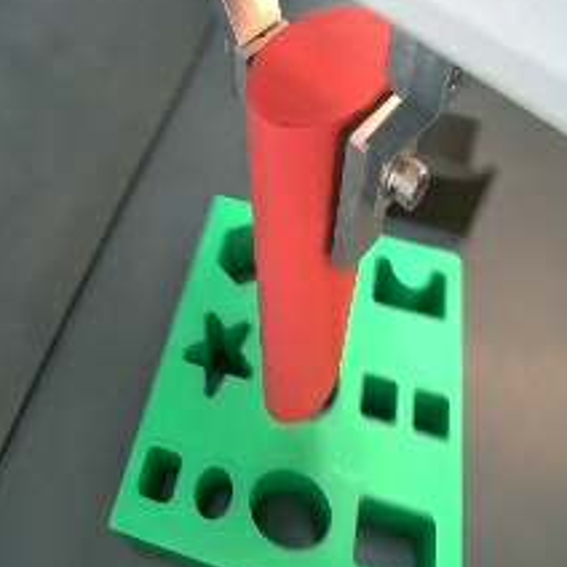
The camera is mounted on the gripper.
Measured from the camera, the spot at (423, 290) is 36.2 cm away.
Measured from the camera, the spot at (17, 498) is 32.6 cm away.
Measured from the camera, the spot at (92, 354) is 38.0 cm away.
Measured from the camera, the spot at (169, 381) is 31.7 cm away.
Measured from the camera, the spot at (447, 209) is 42.5 cm away.
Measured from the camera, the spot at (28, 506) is 32.4 cm away.
